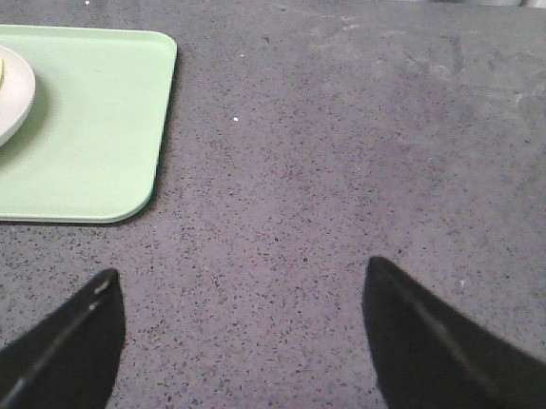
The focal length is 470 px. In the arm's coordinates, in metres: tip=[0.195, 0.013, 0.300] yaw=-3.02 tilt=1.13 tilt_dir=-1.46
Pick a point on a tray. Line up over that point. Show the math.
Tray: at (80, 162)
Spot straight below the gripper: below the picture
Offset right in the picture ~ -0.141 m
Offset up in the picture ~ 0.231 m
Picture right, in the arm's axes = (cos(yaw), sin(yaw)) = (cos(-3.02), sin(-3.02)) = (-0.993, -0.121)
Picture up, in the arm's axes = (-sin(yaw), cos(yaw)) = (0.121, -0.993)
Move = offset right * picture right + offset up * picture up = -0.141 * (-0.993, -0.121) + 0.231 * (0.121, -0.993) = (0.168, -0.212) m
Target = tip + move = (0.195, 0.013) + (0.168, -0.212) = (0.363, -0.199) m
Distance to move = sqrt(0.168**2 + (-0.212)**2) = 0.270 m
Lined up before the move (within 0.02 m)? 0.270 >= 0.02, so no
